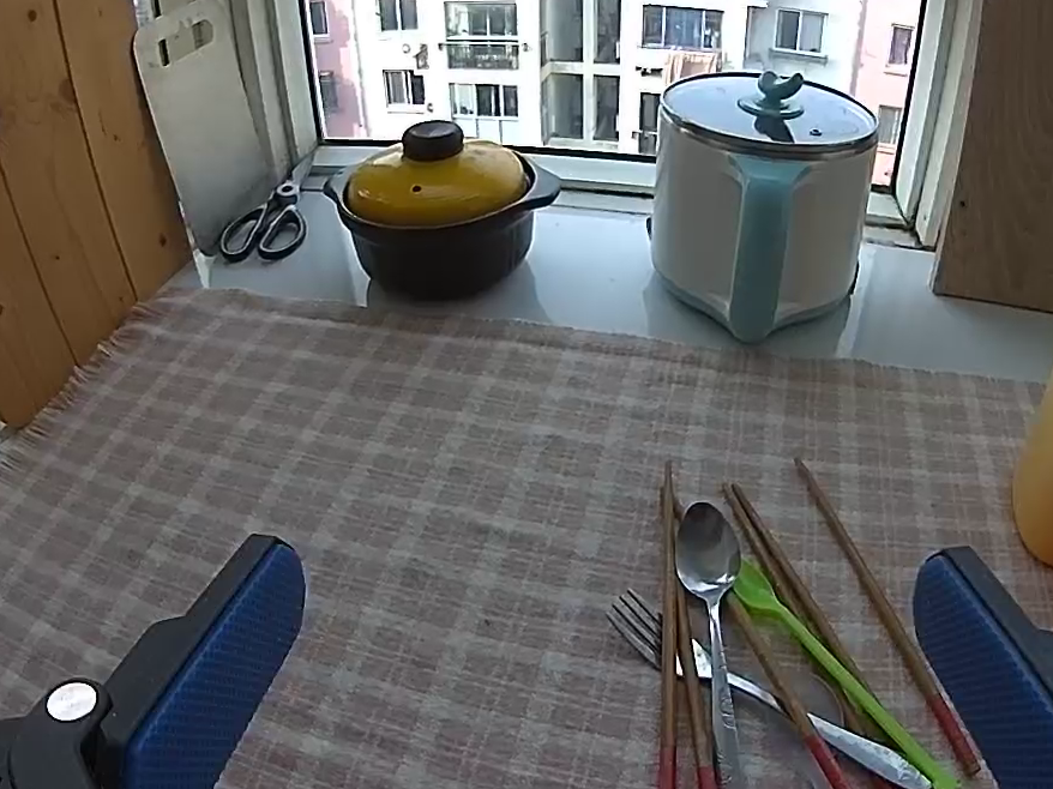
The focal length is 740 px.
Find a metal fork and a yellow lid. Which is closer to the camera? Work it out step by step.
Metal fork: pixel (635, 621), depth ~ 34.8 cm
Yellow lid: pixel (434, 178), depth ~ 54.3 cm
Depths: 34.8 < 54.3
Closer to the camera: metal fork
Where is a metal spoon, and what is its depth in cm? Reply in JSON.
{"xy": [708, 546], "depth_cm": 37.0}
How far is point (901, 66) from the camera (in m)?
0.63
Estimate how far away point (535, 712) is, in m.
0.31
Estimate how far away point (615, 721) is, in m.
0.31
